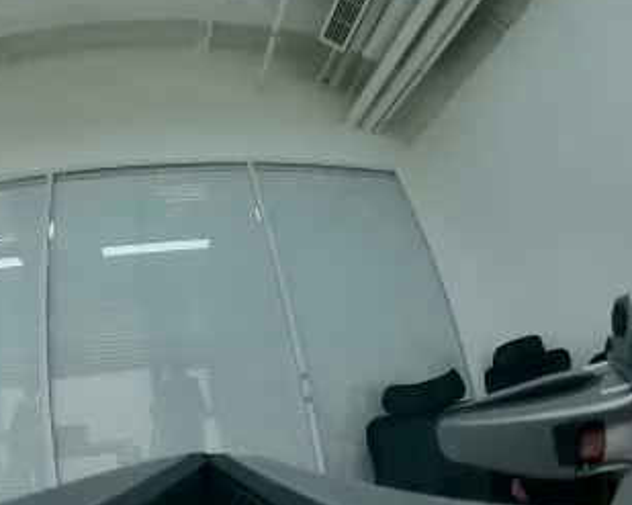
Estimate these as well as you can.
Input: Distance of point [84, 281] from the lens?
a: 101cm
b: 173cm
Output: a
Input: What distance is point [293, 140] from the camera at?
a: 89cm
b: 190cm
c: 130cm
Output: b
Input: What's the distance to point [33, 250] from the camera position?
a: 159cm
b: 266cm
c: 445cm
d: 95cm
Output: d
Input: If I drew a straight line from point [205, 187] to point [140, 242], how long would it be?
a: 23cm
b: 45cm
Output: b
